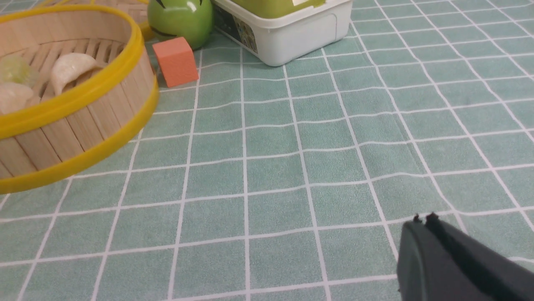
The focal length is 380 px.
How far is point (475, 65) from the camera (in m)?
0.387
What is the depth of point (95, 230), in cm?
27.7
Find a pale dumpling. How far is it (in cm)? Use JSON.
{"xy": [73, 64], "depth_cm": 36.3}
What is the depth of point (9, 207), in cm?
29.9
